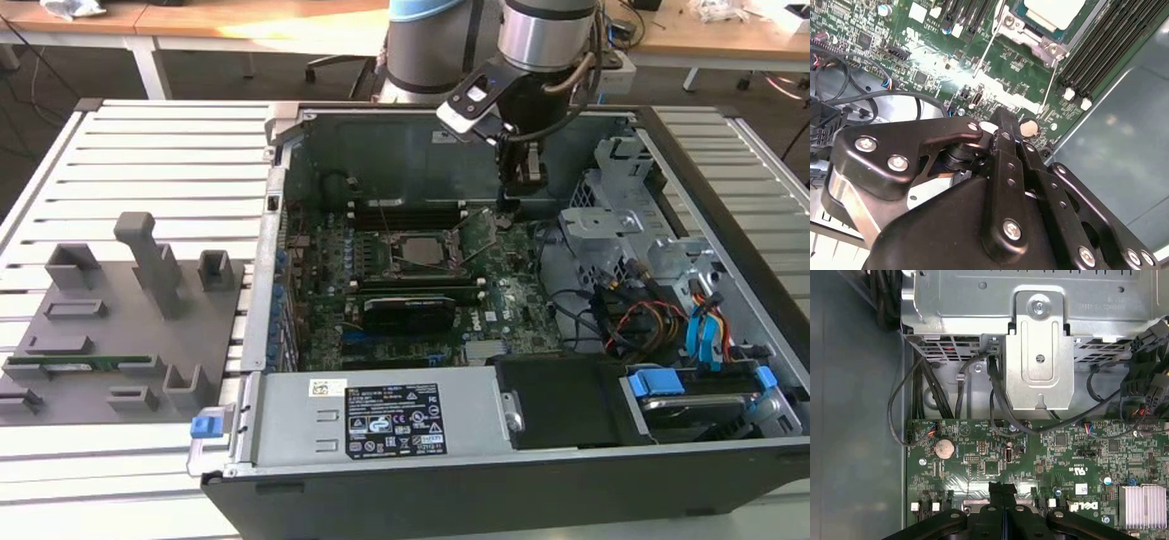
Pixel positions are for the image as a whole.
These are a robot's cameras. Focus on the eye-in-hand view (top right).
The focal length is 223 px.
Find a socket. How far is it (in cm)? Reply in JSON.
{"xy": [1018, 29], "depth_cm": 19.0}
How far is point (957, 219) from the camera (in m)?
0.064
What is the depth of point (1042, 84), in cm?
22.0
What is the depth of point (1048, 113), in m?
0.236
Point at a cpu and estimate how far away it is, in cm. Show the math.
Pixel: (1051, 10)
Endpoints: (1025, 16), (1075, 16)
Span in the image = 1075 - 1025 = 50 px
Physical span: about 4.1 cm
Depth = focal length * physical span / span in the image = 223 * 4.1 / 50 = 18.3 cm
